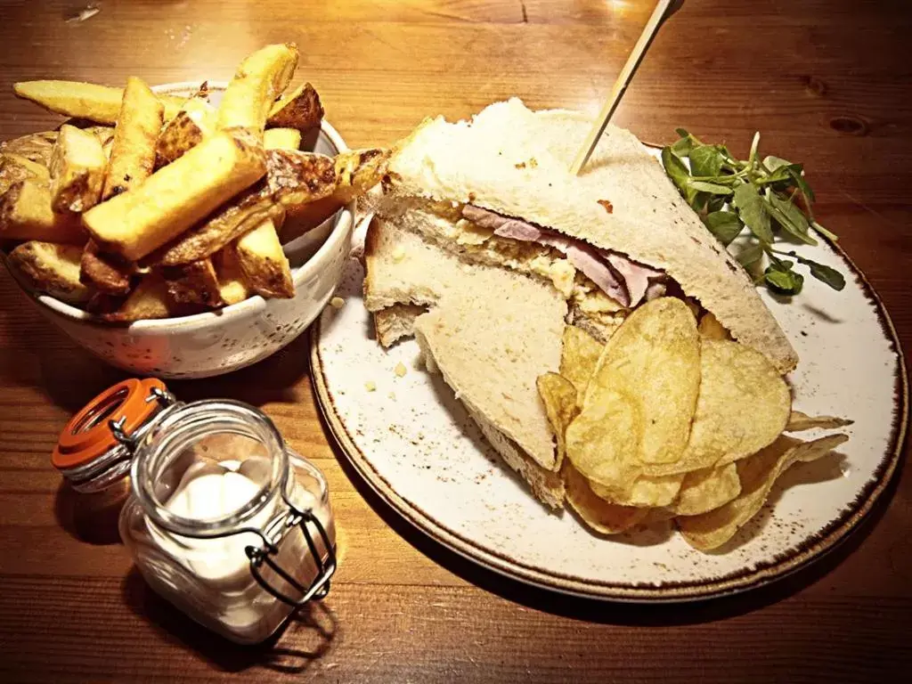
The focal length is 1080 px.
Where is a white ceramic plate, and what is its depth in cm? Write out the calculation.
Pixel: (631, 564)
Endpoints: (352, 459), (899, 450)
Apparent size = sqrt((899 - 352)^2 + (459 - 450)^2) = 547 px
True size: about 22.7 cm
Depth = focal length * true size / apparent size = 1080 * 22.7 / 547 = 44.8 cm
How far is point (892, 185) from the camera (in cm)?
60.0
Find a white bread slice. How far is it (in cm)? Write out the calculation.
Pixel: (571, 204)
Endpoints: (421, 124), (793, 350)
Apparent size = sqrt((793 - 421)^2 + (350 - 124)^2) = 435 px
True size: about 19.9 cm
Depth = focal length * true size / apparent size = 1080 * 19.9 / 435 = 49.4 cm
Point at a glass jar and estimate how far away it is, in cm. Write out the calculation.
Pixel: (207, 503)
Endpoints: (95, 400), (321, 597)
Apparent size = sqrt((321 - 95)^2 + (597 - 400)^2) = 300 px
True size: about 10.8 cm
Depth = focal length * true size / apparent size = 1080 * 10.8 / 300 = 38.9 cm
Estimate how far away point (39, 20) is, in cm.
66.5
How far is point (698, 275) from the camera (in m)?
0.485
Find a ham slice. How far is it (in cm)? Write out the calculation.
Pixel: (577, 254)
Endpoints: (464, 206), (663, 290)
Apparent size = sqrt((663 - 464)^2 + (290 - 206)^2) = 216 px
True size: about 9.9 cm
Depth = focal length * true size / apparent size = 1080 * 9.9 / 216 = 49.5 cm
